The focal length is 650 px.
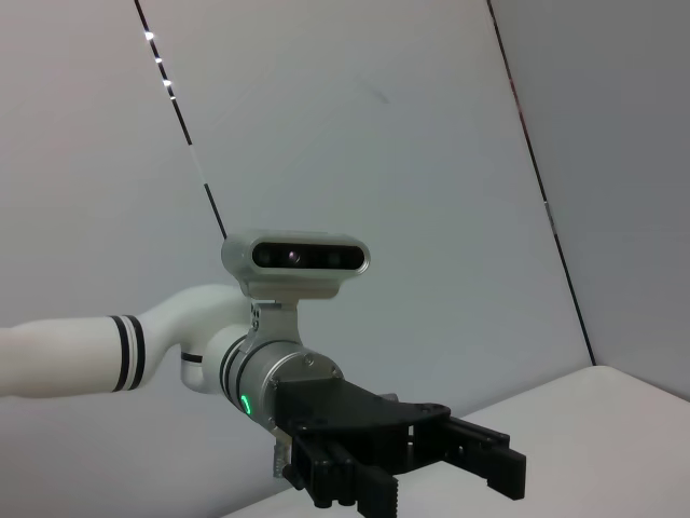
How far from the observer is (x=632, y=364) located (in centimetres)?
79.6

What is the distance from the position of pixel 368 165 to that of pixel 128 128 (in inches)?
10.80

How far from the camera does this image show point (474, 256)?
83.5cm

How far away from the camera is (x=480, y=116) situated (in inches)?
32.00

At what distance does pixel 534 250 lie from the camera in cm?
85.2

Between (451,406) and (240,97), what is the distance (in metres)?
0.468

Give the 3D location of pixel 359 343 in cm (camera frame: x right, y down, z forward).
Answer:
(0.9, 10.4, 81.6)

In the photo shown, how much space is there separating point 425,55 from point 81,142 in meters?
0.406

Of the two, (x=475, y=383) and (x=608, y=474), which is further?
(x=475, y=383)

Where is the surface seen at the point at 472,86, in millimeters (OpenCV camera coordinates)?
(148, -213, 805)

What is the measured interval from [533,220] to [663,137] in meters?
0.260

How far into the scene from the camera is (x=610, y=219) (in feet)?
2.377

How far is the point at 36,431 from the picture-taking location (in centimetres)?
74.2

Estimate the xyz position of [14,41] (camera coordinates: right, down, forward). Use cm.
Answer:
(-35.0, -22.7, 68.3)

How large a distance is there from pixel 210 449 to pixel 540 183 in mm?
528

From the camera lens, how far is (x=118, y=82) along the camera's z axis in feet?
2.341

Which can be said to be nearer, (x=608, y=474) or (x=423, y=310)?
(x=608, y=474)

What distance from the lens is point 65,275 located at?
72.7 cm

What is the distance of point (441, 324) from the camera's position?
0.836m

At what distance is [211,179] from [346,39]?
22.6 cm
